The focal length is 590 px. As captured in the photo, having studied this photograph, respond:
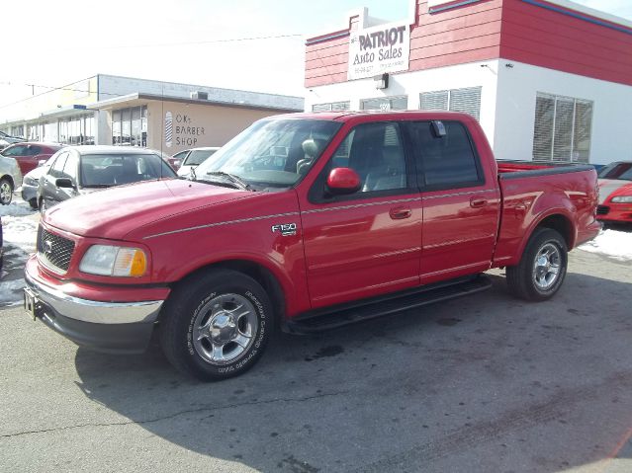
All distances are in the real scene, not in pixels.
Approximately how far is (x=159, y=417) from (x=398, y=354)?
2032 millimetres

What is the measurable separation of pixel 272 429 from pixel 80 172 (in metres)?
6.77

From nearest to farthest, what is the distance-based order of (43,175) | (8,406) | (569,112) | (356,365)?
(8,406) < (356,365) < (43,175) < (569,112)

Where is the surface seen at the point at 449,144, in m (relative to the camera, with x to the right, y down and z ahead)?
(1.25, -0.86, 5.53)

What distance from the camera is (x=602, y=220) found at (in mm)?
11448

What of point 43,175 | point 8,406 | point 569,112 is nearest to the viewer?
point 8,406

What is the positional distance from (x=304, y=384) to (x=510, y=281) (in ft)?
10.3

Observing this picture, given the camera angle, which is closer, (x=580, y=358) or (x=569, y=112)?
(x=580, y=358)

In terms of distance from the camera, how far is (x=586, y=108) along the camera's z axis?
53.2 ft

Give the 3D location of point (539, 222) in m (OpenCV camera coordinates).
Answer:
(2.36, -0.15, 6.26)

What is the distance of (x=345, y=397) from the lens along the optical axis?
13.3ft

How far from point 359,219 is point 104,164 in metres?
6.01

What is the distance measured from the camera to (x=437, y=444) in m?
3.45

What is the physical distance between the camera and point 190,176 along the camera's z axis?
525 centimetres

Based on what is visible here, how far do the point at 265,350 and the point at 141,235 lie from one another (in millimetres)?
1357

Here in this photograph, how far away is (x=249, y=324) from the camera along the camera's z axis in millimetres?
4321

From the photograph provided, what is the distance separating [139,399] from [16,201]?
46.8 feet

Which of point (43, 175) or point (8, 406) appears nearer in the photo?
point (8, 406)

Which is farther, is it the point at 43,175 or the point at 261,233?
the point at 43,175

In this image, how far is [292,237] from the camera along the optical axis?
4360 mm

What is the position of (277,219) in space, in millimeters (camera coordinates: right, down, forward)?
(-279, -122, 4297)

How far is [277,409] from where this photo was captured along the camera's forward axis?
3.87 meters

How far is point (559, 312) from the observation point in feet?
20.2
